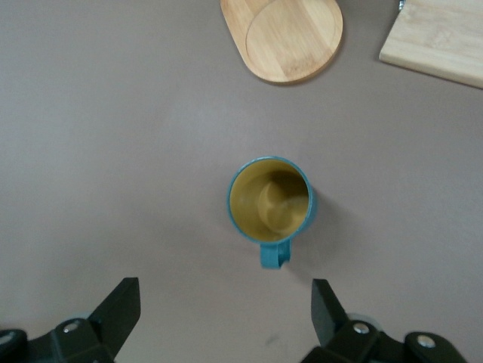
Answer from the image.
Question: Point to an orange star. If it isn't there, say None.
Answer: None

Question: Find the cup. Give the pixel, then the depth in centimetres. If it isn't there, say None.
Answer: x=269, y=199, 37 cm

